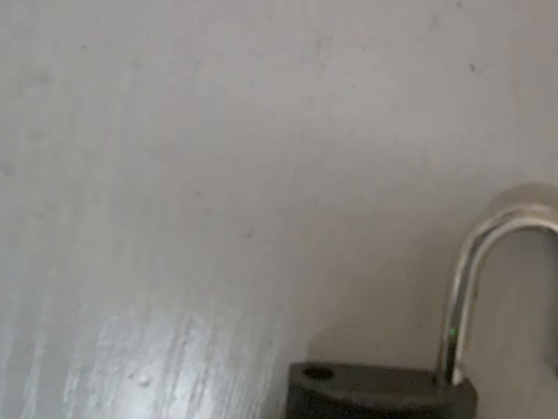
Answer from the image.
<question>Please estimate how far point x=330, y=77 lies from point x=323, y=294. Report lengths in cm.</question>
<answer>about 3.6 centimetres</answer>
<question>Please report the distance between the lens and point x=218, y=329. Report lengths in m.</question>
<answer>about 0.098 metres</answer>
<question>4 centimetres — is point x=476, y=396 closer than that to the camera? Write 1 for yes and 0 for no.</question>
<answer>0</answer>
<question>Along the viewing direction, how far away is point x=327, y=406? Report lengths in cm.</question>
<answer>about 8.5 centimetres</answer>
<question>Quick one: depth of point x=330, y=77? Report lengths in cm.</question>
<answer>about 8.9 centimetres</answer>
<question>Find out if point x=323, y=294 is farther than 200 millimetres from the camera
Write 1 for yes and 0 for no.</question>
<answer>0</answer>
